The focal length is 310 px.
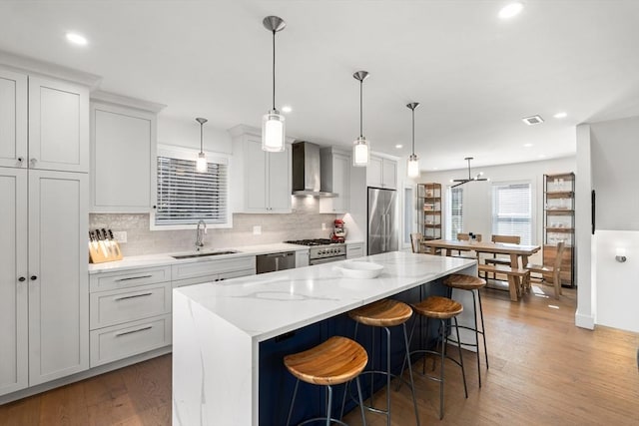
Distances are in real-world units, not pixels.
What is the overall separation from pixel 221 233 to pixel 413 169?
2506mm

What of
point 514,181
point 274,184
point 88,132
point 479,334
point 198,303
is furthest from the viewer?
point 514,181

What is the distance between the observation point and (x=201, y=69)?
2.32m

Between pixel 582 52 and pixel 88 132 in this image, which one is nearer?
pixel 582 52

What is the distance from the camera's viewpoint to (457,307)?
2.26 m

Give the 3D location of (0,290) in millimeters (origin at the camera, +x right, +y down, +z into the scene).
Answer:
(-2205, 538, 2125)

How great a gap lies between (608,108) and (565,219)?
10.9ft

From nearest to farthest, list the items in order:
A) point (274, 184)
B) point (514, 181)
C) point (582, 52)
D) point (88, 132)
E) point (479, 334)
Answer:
point (582, 52) < point (88, 132) < point (479, 334) < point (274, 184) < point (514, 181)

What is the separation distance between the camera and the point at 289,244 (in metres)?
4.37

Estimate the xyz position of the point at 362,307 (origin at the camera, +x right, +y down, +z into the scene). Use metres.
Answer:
(0.28, 0.60, 1.95)

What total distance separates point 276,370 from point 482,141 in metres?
4.41

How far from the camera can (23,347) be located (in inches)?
86.7

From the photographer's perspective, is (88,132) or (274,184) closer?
(88,132)

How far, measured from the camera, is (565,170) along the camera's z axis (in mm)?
6000

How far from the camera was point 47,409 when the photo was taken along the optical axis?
2123mm

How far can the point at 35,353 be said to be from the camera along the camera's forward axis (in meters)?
2.25

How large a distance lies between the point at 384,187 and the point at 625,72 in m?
3.36

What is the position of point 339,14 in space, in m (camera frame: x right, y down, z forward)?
(0.11, -1.09, 1.68)

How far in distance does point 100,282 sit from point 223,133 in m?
2.22

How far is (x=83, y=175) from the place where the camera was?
248cm

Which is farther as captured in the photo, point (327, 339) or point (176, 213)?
point (176, 213)

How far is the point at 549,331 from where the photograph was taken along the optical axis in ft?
11.4

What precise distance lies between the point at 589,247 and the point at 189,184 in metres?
4.75
